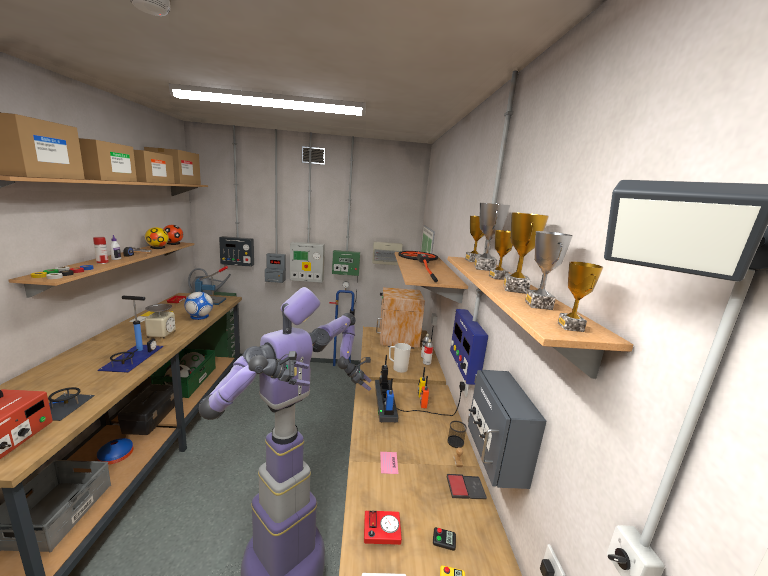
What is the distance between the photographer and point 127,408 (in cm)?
248.3

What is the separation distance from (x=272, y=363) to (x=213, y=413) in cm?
25.2

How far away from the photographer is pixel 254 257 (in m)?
3.80

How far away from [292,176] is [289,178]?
39mm

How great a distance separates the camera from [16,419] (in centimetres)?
142.1

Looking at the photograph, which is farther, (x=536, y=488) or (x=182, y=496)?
(x=182, y=496)

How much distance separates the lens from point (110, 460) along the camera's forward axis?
2209 millimetres

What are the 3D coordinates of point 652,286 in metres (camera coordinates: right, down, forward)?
(0.544, -0.003, 0.687)

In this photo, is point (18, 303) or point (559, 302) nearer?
point (559, 302)

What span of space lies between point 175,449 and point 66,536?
903 millimetres

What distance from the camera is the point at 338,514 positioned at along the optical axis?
2.24 meters

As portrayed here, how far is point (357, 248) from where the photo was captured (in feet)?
12.51

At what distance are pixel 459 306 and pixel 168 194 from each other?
116.19 inches

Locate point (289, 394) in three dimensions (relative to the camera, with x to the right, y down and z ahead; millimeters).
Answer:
(-417, 470, 1496)

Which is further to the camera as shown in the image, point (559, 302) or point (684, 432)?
point (559, 302)

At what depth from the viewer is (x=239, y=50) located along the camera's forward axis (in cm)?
144.9

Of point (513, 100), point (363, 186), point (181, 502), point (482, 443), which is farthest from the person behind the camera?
point (363, 186)

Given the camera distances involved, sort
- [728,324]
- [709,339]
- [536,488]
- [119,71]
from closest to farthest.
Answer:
[728,324] < [709,339] < [536,488] < [119,71]

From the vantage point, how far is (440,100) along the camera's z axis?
6.363ft

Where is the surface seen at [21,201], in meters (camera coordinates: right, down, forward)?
(-2.015, -0.481, 1.886)

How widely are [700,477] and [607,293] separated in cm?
39.1

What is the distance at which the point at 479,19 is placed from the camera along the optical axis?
1.04 m

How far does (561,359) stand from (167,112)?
3647mm
